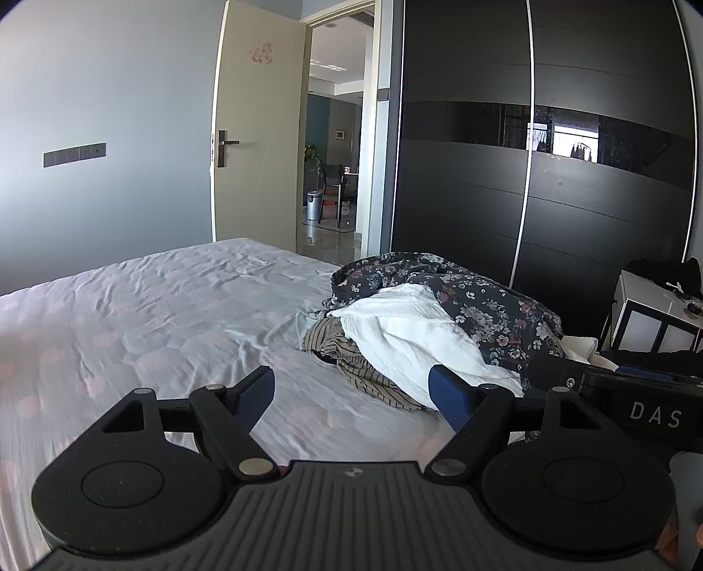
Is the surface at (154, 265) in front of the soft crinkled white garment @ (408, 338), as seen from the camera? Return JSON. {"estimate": false}
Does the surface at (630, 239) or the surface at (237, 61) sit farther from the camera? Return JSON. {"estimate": "surface at (237, 61)"}
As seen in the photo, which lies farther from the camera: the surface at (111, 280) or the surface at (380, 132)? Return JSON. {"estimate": "surface at (380, 132)"}
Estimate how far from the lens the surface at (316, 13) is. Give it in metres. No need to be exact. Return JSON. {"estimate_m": 1.9}
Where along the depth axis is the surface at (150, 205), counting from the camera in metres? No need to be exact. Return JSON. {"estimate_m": 1.8}
